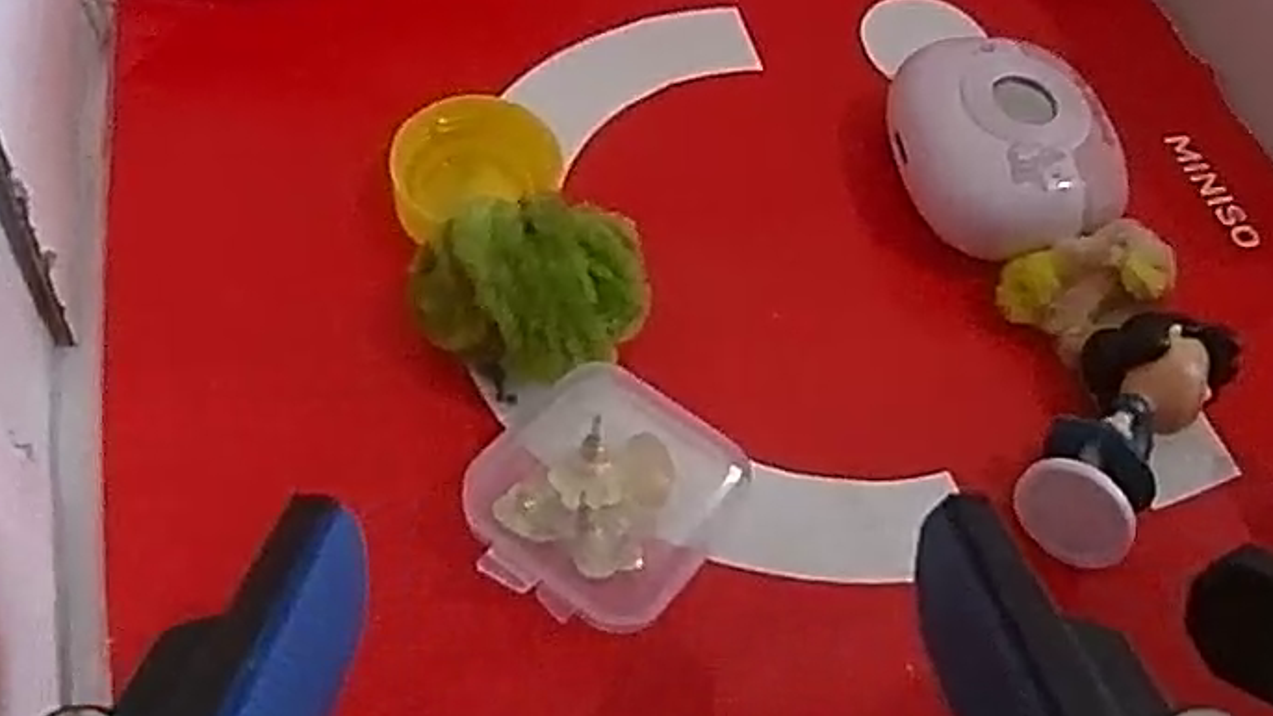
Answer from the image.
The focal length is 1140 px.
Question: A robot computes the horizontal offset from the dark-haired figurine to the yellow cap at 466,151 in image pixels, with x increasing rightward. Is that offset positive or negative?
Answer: negative

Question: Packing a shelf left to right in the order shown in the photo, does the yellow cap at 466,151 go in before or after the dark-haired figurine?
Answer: before

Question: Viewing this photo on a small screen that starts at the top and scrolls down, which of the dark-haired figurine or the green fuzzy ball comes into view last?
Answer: the dark-haired figurine

